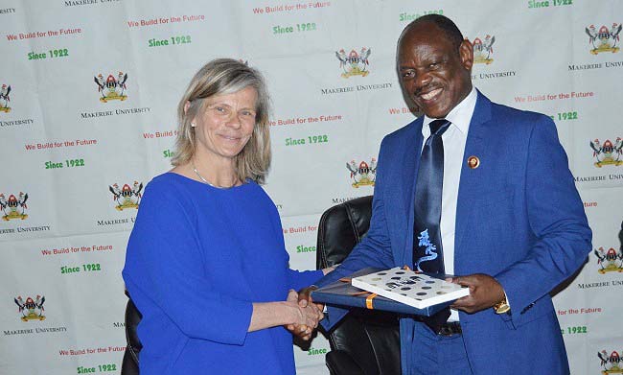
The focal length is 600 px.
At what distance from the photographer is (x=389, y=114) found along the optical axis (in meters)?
3.77

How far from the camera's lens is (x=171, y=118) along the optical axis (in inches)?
150

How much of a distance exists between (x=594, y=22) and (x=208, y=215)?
107 inches

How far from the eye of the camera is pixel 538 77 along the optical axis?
3.66m

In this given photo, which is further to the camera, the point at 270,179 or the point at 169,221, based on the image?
the point at 270,179

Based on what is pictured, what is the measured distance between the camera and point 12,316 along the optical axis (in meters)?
4.05

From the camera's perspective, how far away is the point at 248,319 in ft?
7.27

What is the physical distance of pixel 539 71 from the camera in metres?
3.66

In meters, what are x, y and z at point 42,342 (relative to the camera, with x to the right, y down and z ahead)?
(-1.83, 1.05, 4.07)

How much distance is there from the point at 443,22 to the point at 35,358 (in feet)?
11.4

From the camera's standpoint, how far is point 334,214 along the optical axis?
3.13 meters

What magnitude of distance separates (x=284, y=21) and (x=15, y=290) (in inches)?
98.9

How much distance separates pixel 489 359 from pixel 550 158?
0.76 meters

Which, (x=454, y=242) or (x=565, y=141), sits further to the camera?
(x=565, y=141)

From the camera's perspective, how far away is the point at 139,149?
386cm

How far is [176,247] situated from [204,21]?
200 cm

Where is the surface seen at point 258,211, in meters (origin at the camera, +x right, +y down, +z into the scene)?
(-0.23, 0.10, 2.55)

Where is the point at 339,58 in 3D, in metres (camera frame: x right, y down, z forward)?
(0.18, -0.80, 3.71)

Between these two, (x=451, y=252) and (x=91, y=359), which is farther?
(x=91, y=359)

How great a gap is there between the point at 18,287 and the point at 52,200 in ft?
2.08

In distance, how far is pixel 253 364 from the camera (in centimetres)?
230
